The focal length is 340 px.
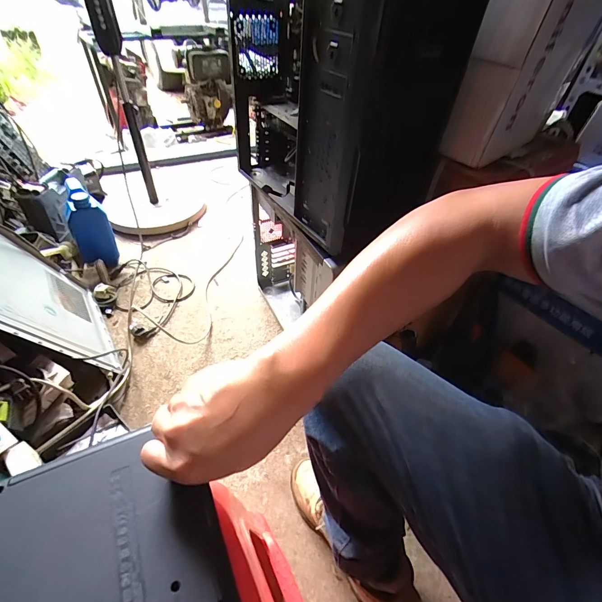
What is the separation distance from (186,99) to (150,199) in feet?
1.805

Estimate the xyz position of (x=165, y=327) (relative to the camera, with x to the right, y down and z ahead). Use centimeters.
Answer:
(-38.8, 7.6, 96.8)

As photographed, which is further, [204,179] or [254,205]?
[204,179]

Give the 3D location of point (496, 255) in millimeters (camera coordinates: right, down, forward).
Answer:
(157, -37, 271)

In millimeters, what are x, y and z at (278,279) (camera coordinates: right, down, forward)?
(-76, -73, 1131)

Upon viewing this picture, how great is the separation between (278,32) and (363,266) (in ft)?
1.601

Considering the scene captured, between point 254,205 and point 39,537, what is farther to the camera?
point 254,205

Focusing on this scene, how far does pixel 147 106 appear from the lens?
1347 mm

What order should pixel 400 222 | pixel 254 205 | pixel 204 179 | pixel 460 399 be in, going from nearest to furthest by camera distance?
pixel 400 222, pixel 460 399, pixel 254 205, pixel 204 179

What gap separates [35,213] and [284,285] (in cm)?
73.9

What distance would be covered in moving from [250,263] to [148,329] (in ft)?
1.268

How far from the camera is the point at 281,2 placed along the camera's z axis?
47.0cm

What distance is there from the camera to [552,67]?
0.468m

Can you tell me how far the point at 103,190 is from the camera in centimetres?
122.4

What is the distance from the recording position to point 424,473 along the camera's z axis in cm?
33.3

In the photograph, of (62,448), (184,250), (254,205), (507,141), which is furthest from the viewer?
(184,250)

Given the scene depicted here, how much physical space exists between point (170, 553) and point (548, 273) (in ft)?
1.124

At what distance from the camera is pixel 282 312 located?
105.2 cm

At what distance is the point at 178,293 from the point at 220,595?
0.918 meters

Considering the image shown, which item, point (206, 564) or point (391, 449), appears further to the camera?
point (391, 449)

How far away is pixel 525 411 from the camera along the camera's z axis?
717 mm

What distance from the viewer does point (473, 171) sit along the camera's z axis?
1.764 feet

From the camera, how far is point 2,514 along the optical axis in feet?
0.827
